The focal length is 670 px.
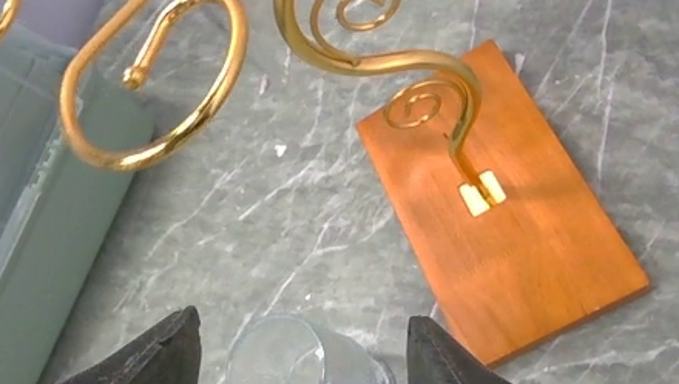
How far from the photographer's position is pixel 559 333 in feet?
1.360

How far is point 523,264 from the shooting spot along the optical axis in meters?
0.428

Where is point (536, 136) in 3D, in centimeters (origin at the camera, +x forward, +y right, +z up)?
(45.6, 13.2, 3.7)

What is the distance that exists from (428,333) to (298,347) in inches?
10.26

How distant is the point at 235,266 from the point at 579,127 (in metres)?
0.287

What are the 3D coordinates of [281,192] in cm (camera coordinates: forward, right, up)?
(56.2, -4.9, -0.1)

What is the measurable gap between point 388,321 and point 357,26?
24.2 centimetres

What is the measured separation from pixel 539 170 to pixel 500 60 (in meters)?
0.092

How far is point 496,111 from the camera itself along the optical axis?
47.6 cm

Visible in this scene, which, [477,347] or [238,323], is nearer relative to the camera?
[477,347]

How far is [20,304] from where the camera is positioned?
0.554 m

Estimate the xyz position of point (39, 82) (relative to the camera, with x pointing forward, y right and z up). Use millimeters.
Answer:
(535, -240, 87)

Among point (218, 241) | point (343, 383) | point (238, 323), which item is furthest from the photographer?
point (218, 241)

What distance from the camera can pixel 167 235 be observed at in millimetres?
602

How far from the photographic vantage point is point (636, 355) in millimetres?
396

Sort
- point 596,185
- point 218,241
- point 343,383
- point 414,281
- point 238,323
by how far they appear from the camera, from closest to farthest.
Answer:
point 343,383 → point 596,185 → point 414,281 → point 238,323 → point 218,241

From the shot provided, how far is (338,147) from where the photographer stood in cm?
55.2

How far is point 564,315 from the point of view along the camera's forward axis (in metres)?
0.405

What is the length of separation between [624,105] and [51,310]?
497mm

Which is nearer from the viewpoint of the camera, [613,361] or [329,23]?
[613,361]

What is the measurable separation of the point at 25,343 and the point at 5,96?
0.704 ft

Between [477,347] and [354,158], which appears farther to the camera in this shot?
[354,158]

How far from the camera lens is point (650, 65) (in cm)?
45.9
